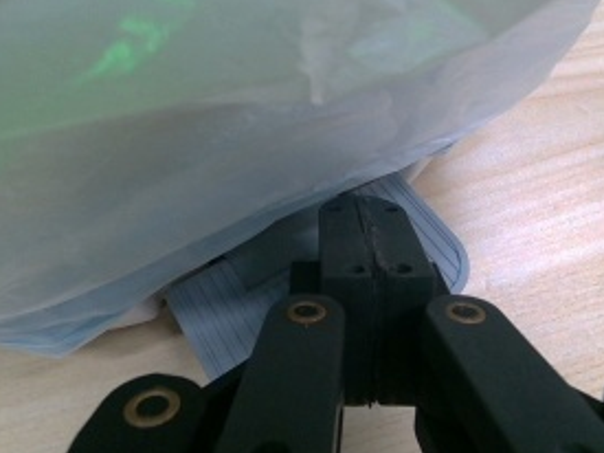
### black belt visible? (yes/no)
No.

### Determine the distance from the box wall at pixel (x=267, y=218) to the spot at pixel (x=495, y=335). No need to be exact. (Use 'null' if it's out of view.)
null

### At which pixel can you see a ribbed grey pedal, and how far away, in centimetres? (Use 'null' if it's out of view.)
(x=216, y=308), 10 cm

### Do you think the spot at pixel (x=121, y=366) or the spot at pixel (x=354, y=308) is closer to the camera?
The spot at pixel (x=354, y=308).

